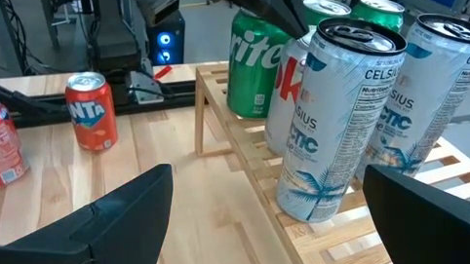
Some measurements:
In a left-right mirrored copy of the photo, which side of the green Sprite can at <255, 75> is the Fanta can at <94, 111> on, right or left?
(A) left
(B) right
B
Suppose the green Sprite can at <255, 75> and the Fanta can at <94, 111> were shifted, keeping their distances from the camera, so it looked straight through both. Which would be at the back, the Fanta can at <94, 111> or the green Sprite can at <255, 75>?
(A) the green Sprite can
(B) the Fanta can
B
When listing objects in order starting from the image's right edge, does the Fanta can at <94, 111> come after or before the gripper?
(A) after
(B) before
A
